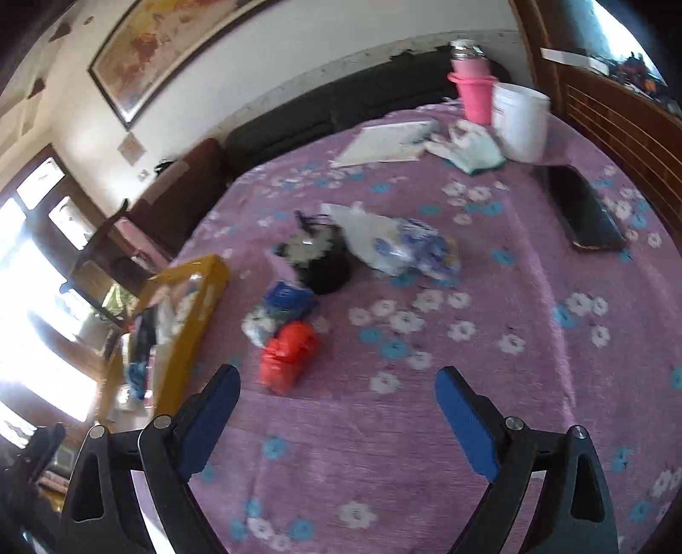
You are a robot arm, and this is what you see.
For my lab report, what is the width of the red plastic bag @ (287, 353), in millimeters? roughly 41 mm
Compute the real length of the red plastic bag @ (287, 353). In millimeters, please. roughly 66 mm
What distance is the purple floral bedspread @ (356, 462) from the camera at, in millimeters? roughly 164 mm
